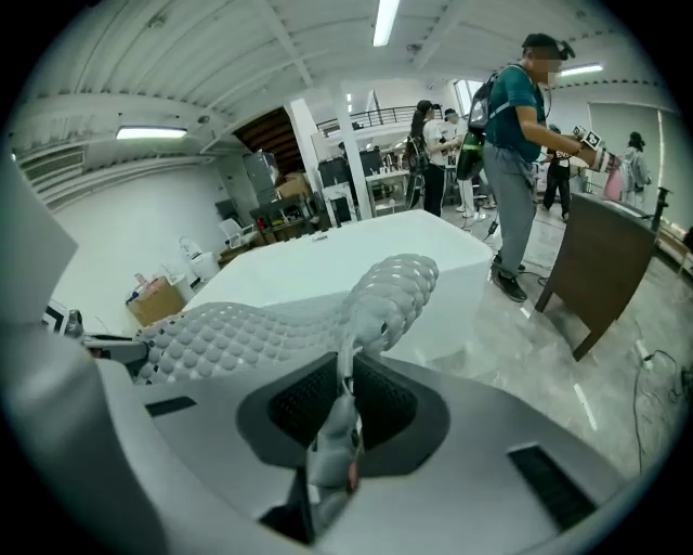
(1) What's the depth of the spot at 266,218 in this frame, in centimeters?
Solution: around 321.9 centimeters
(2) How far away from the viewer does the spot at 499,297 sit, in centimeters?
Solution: around 92.9 centimeters
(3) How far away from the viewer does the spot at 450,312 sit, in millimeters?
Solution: around 553 millimeters
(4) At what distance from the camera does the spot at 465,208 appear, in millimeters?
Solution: around 2357 millimeters
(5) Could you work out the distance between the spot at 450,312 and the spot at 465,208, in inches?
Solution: around 107.3 inches
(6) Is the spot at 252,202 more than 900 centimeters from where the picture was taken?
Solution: nope
